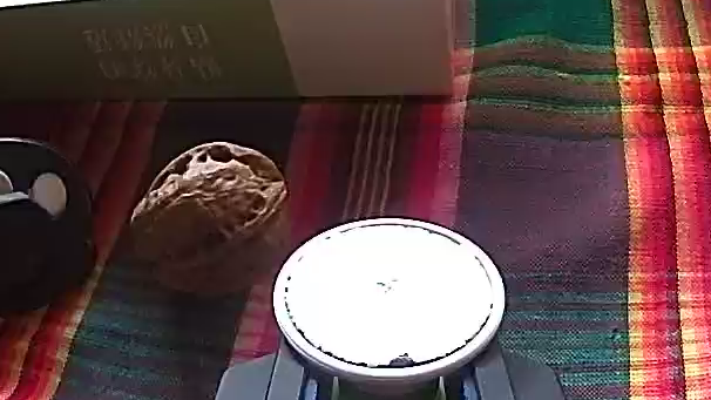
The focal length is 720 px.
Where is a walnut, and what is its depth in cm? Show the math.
Pixel: (211, 216)
Opposite edges: (131, 217), (285, 217)
Size in the image = 285 - 131 = 154 px
True size ~ 3.0 cm
Depth = focal length * true size / size in the image = 720 * 3.0 / 154 = 14.0 cm
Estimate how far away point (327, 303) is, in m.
0.102
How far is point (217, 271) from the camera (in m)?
0.133
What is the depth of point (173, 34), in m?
0.163
